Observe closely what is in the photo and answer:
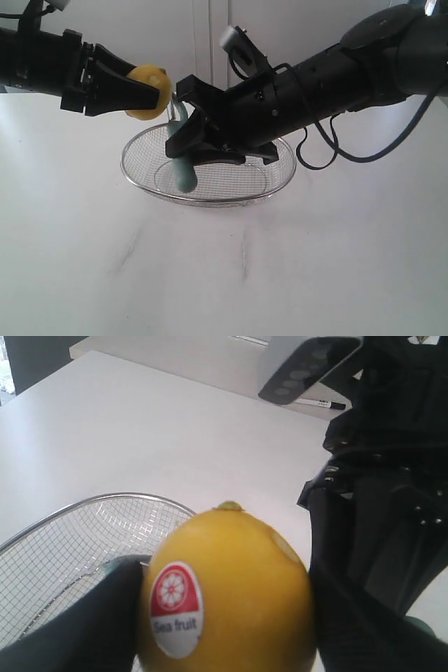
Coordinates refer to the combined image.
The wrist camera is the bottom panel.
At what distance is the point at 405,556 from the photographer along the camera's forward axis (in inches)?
5.72

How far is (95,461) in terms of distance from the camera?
0.545 metres

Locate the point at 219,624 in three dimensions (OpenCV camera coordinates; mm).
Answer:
(-1, 31, 94)

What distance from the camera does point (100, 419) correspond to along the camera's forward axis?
62.6cm

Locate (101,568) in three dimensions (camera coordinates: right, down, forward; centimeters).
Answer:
(-13.3, 7.1, 39.8)

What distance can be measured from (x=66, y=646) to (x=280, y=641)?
0.174 ft

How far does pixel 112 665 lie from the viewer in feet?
0.290

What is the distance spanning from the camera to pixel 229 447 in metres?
0.624

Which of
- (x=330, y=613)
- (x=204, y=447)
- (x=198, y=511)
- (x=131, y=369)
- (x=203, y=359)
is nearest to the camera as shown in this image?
(x=330, y=613)

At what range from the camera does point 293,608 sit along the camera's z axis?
100 mm

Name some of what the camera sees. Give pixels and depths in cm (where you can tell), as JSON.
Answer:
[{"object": "lemon", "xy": [238, 599], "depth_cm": 9.6}, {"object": "wire mesh basket", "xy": [61, 541]}]

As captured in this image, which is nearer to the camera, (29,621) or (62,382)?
(29,621)

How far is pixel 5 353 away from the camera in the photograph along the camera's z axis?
3.932 ft

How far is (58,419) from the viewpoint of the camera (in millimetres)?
608

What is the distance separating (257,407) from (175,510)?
16.20 inches

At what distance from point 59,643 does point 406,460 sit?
14.0 centimetres

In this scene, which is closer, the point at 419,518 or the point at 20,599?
the point at 419,518

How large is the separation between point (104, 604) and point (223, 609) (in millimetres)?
30
